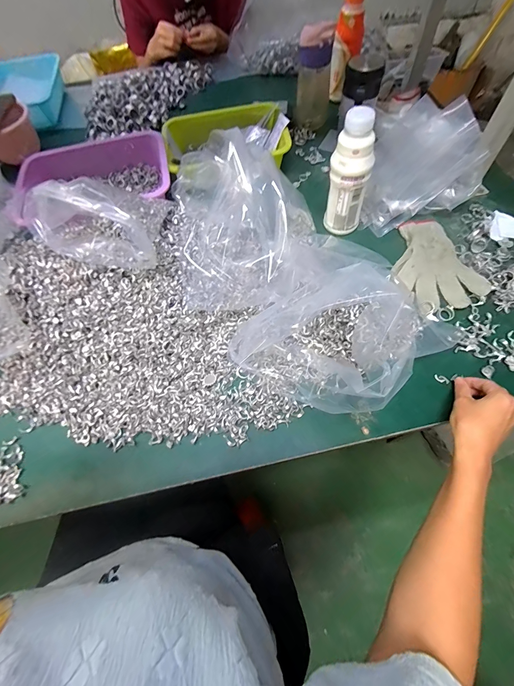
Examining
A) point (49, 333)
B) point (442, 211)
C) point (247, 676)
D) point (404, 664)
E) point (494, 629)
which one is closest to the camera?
point (247, 676)

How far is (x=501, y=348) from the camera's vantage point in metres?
0.44

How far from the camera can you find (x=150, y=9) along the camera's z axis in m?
0.91

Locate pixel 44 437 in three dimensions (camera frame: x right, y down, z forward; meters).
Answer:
(-0.311, 0.138, 0.440)

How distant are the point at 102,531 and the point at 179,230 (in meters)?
0.53

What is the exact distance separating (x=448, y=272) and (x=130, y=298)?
0.53m

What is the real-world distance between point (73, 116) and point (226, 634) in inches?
45.85

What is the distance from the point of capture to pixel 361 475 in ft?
3.32

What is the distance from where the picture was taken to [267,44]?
0.83m

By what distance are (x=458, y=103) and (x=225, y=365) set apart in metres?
0.56

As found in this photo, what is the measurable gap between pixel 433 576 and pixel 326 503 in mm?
769

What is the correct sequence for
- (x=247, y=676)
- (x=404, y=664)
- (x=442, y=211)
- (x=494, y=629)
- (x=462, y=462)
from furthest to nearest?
(x=494, y=629) → (x=442, y=211) → (x=462, y=462) → (x=404, y=664) → (x=247, y=676)

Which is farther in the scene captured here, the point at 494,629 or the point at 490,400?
the point at 494,629

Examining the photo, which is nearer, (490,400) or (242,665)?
(242,665)

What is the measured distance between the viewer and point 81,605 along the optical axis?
0.667ft

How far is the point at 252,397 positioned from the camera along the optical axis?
17.16 inches

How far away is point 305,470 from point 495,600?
662 millimetres

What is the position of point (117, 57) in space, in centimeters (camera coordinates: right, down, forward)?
(-53.5, -109.0, 114.7)

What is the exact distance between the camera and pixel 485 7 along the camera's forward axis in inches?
60.52

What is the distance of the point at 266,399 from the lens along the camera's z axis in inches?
16.98

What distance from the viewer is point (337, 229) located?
1.848ft

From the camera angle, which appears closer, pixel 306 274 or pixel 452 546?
pixel 452 546

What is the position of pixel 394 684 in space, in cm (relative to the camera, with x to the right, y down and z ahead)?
(10.2, 25.4, 22.4)
